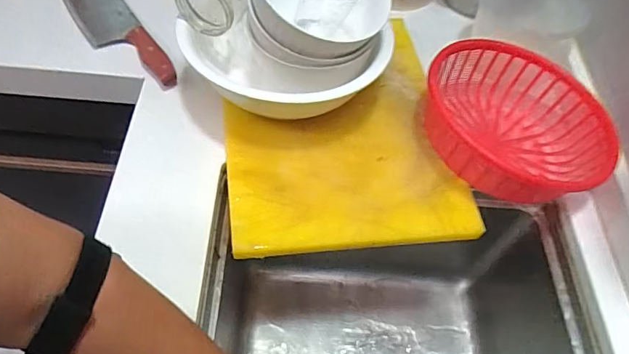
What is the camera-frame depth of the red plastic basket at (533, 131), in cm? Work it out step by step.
Edge pixels: (423, 130), (617, 130)
Real span parallel to the image plane ≈ 23.7 cm
Span in the image = 617 - 423 = 194 px
Focal length ≈ 450 px
Depth = focal length · real span / span in the image = 450 · 23.7 / 194 = 55.0 cm
